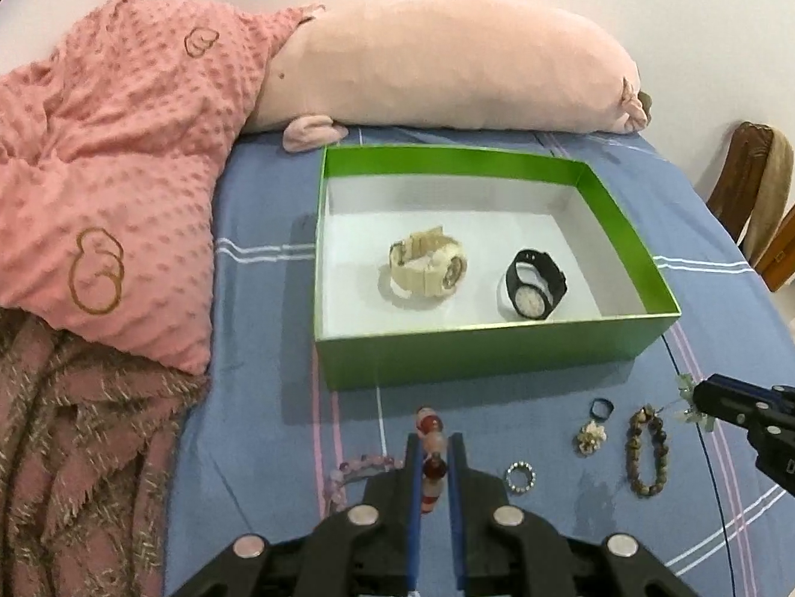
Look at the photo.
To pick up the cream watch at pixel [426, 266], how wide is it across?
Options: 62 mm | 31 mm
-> 62 mm
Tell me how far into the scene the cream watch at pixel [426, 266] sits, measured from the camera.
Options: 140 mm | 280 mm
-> 280 mm
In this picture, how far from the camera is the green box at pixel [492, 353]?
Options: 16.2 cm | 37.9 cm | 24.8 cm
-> 24.8 cm
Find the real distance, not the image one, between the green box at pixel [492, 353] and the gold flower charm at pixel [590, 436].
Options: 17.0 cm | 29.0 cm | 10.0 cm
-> 10.0 cm
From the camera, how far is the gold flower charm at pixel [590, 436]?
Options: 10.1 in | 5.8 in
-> 10.1 in
